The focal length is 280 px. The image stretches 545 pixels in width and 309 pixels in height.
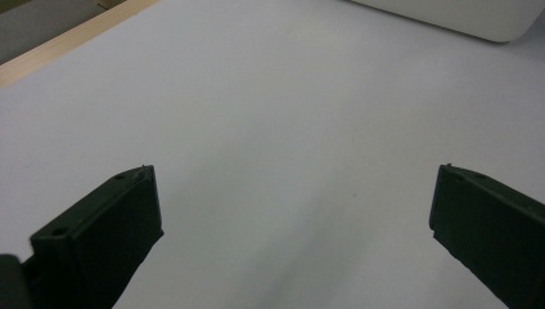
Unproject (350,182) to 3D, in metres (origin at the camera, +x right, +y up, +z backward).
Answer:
(0.056, -0.020, -0.201)

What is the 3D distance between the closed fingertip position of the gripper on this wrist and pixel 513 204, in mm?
68

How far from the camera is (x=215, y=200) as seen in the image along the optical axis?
20.1 cm

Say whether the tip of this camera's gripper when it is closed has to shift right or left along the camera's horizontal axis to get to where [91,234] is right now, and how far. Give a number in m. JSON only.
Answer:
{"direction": "left", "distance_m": 0.048}

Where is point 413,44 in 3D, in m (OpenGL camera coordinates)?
(0.145, 0.114, -0.285)

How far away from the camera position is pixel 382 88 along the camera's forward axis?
25.2 cm

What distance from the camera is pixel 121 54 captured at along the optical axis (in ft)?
1.038

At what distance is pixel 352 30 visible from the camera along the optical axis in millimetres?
307

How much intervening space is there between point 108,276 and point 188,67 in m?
0.264

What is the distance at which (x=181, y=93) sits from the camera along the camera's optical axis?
27.1 centimetres

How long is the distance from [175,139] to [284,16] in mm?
208

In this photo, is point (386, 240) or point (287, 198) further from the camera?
point (287, 198)

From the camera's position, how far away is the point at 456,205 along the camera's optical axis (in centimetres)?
8.4

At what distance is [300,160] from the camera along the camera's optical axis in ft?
0.705

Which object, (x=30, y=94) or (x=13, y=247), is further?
(x=30, y=94)

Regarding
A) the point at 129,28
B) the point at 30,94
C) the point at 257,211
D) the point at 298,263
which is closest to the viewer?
the point at 298,263

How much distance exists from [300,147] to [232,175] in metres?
0.058

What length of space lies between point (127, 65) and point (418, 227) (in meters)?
0.317

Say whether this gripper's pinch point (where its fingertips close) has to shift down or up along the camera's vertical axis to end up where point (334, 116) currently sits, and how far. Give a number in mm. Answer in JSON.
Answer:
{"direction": "up", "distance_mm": 40}

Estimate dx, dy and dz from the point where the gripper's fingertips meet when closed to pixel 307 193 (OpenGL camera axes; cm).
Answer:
(1.5, -2.0, -8.5)

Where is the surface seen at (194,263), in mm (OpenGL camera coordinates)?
(-49, -69, -176)

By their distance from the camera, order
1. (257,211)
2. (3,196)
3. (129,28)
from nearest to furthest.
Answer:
(257,211) → (3,196) → (129,28)

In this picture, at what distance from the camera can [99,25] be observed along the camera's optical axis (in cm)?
39.3

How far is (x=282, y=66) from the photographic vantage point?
0.282 meters

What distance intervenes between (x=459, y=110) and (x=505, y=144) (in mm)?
42

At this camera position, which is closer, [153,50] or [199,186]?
[199,186]

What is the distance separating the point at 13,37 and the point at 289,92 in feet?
6.203
